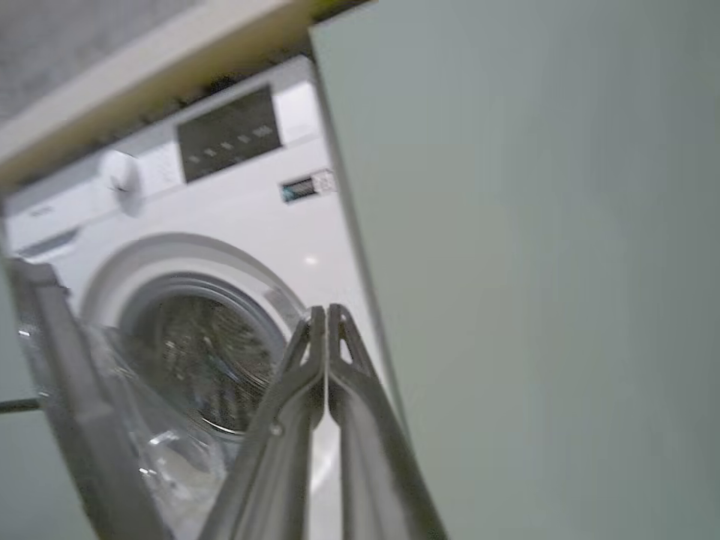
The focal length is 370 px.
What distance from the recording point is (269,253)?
45.6 centimetres

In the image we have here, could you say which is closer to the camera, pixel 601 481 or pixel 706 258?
pixel 706 258

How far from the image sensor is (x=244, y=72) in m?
0.48

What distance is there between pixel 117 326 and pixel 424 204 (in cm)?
51.0

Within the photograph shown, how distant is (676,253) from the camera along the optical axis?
0.37 metres

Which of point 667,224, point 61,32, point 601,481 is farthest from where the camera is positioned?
point 61,32

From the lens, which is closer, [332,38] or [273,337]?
[332,38]

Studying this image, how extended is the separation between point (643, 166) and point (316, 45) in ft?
1.15

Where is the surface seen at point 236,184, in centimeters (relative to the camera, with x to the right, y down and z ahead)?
(-15.5, -10.7, 45.1)

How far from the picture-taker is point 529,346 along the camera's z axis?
422mm

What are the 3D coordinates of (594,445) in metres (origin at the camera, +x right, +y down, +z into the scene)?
(0.267, 0.201, 0.433)

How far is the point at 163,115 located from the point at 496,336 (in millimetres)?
549

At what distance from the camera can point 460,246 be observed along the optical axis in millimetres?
412

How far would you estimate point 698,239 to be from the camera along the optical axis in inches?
14.41

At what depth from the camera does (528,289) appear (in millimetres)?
409

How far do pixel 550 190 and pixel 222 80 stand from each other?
43.4cm

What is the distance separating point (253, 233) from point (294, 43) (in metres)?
0.24

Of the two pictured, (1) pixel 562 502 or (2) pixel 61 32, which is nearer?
(1) pixel 562 502

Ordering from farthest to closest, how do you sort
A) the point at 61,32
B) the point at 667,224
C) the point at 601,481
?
the point at 61,32
the point at 601,481
the point at 667,224

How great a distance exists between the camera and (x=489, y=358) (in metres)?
0.43

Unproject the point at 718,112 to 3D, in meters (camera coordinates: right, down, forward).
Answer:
(0.322, -0.142, 0.337)

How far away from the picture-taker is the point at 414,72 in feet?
1.25

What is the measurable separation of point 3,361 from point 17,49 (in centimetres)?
168.2
